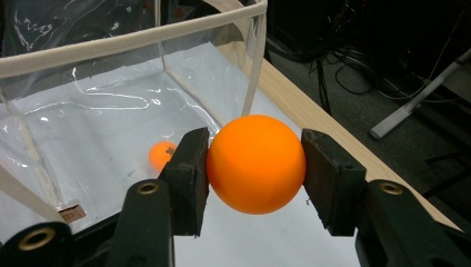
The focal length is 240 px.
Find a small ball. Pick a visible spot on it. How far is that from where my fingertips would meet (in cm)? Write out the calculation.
Where the fingertips would meet: at (254, 147), depth ≈ 11.2 cm
Small ball: at (162, 154), depth ≈ 30.1 cm
Ahead = object depth - fingertip depth = 30.1 - 11.2 = 18.9 cm
Right of the fingertips ≈ -9.9 cm
Down from the fingertips ≈ 2.0 cm
Total distance = √(ahead² + right² + down²) = √(18.9² + (-9.9)² + 2.0²) = 21.4 cm
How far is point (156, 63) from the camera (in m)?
0.45
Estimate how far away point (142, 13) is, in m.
0.33
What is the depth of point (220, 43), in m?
0.52
